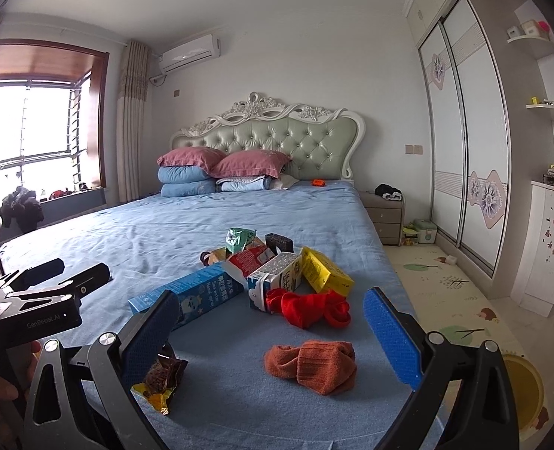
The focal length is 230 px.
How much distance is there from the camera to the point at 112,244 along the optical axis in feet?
2.123

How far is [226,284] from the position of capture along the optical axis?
1.089 feet

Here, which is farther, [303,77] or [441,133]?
[303,77]

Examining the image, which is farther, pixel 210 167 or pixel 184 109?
pixel 184 109

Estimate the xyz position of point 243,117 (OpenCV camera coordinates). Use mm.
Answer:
(-348, -1134, 2214)

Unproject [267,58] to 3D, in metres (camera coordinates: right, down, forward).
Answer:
(-0.088, -1.816, 2.034)

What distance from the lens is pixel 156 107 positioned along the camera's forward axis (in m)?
2.496

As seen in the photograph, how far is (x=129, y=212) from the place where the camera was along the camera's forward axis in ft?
4.390

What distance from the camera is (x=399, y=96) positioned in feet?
5.947

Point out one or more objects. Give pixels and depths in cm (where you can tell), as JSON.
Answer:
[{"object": "orange sock", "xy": [312, 364], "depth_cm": 17.7}, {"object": "yellow bin", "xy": [525, 390]}, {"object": "yellow packet", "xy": [325, 272], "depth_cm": 32.3}, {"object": "wrapper", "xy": [159, 380], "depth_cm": 16.1}, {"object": "blue carton", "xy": [193, 297], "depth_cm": 28.5}, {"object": "milk carton", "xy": [275, 277], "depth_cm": 29.9}]

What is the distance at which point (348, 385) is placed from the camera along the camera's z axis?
6.46 inches

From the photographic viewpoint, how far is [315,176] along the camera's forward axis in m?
2.125

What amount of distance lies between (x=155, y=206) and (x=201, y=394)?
1.499 m

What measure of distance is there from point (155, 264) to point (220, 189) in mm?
1548

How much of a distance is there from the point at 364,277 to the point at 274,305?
0.688 feet

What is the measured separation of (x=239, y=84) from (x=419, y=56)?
6.687 feet

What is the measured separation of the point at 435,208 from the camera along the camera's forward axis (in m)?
1.909

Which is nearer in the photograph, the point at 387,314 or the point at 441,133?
the point at 387,314
